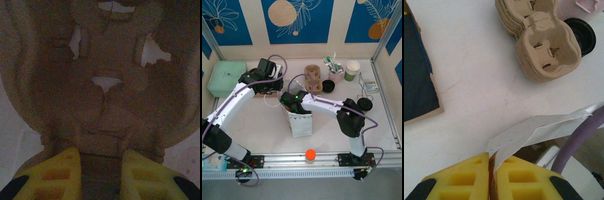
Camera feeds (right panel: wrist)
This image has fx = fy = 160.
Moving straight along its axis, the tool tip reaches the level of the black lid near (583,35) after 33cm.
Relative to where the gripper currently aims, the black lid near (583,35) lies 21cm to the right and 4cm up.
